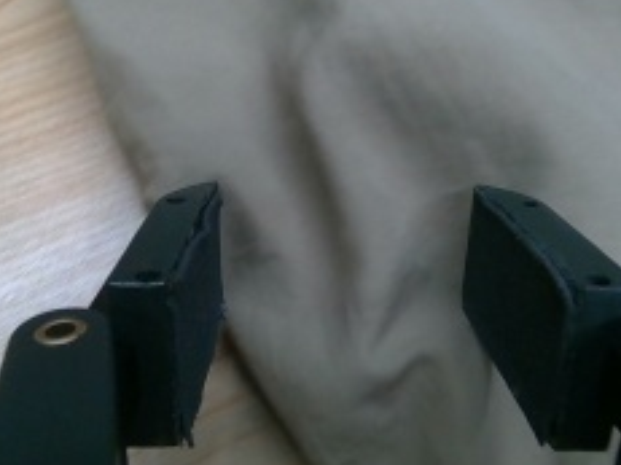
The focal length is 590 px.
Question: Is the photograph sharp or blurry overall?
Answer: Blurry

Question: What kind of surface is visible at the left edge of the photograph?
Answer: A light wood-grain surface

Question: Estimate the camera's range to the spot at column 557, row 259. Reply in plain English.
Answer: It's roughly 77 millimetres from the lens.

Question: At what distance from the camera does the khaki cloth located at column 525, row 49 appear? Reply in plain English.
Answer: Around 130 millimetres.

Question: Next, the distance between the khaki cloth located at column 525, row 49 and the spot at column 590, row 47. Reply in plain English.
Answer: They're about 24 millimetres apart.

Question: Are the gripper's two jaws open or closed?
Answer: Open, with a gap between

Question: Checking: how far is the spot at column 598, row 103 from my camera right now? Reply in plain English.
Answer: Maybe 129 millimetres.

